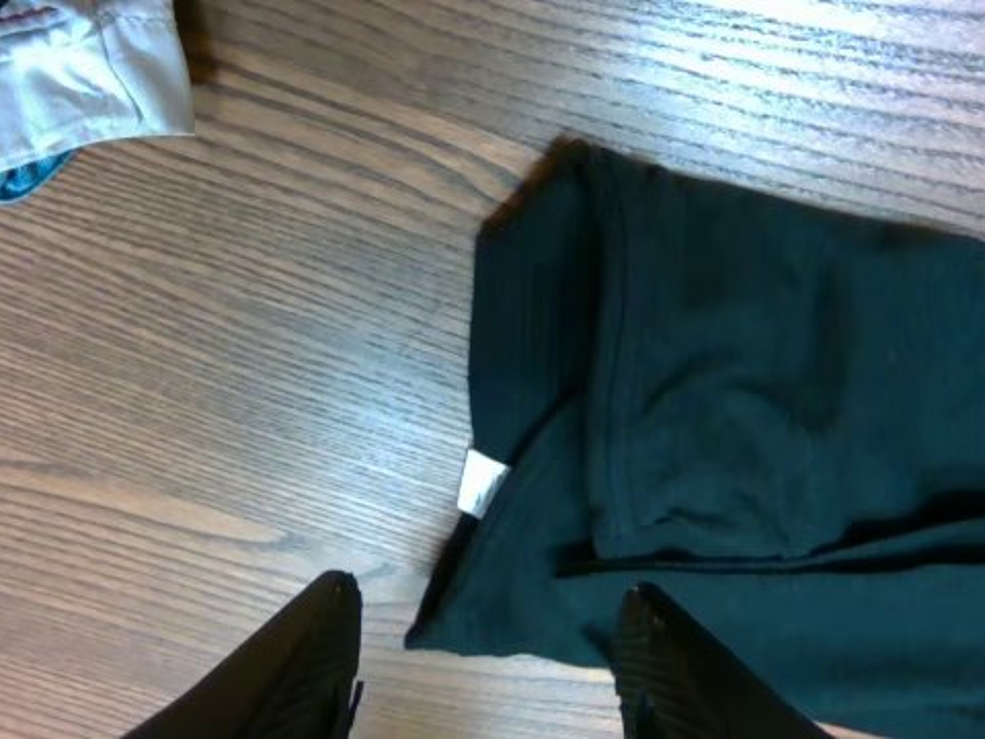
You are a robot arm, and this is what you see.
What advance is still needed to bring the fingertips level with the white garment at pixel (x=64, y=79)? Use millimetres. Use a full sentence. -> The forward offset of the white garment at pixel (x=64, y=79) from the gripper's fingertips along the gripper's pointing direction is 92 mm.
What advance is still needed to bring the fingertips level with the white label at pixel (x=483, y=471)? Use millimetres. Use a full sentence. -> The forward offset of the white label at pixel (x=483, y=471) from the gripper's fingertips along the gripper's pointing direction is 119 mm.
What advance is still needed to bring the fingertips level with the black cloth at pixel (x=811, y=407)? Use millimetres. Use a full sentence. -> The forward offset of the black cloth at pixel (x=811, y=407) from the gripper's fingertips along the gripper's pointing direction is 103 mm.
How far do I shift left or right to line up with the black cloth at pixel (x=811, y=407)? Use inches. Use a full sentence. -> To line the gripper up with the black cloth at pixel (x=811, y=407), it needs to move 3.8 in to the right.
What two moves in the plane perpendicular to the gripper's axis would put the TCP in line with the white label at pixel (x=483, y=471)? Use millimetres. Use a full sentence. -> In the gripper frame, pointing the fingers straight at the white label at pixel (x=483, y=471) calls for a shift of 3 mm to the left and 59 mm down.
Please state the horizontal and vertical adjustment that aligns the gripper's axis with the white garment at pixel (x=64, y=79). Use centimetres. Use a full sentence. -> The alignment correction needed for the white garment at pixel (x=64, y=79) in gripper coordinates is 9.6 cm to the left and 6.6 cm up.
